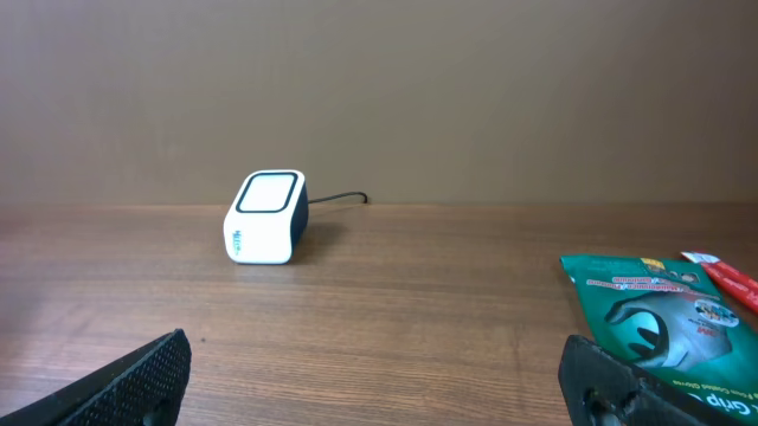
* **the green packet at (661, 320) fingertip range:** 13.7 in
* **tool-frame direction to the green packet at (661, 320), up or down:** down
